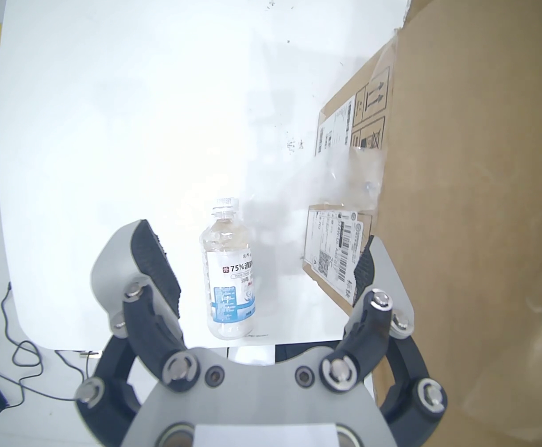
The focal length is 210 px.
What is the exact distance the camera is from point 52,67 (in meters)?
0.237

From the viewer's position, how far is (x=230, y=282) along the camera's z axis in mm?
251

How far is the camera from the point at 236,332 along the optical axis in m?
0.260

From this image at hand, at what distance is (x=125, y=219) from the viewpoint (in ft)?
0.906

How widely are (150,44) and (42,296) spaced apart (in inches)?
14.99

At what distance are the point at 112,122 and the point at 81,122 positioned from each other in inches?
1.62

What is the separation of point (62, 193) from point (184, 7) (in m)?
0.295

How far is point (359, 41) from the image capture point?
305 millimetres

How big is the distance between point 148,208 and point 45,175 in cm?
14.1

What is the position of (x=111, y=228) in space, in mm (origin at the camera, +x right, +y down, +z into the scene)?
(-220, 7, 274)

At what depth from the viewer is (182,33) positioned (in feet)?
0.859

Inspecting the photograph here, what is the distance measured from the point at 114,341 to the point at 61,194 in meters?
0.301

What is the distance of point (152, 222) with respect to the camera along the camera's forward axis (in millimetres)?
283

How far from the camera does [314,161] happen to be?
0.315 m

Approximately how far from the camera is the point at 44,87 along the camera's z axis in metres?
0.239

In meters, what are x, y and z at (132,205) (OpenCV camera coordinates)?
(-0.190, -0.025, 0.276)

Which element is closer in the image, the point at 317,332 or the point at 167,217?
the point at 167,217

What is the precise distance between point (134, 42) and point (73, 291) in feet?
1.152

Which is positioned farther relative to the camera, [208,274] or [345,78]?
[345,78]

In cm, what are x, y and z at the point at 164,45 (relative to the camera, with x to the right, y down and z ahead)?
(-13.9, -23.3, 26.0)
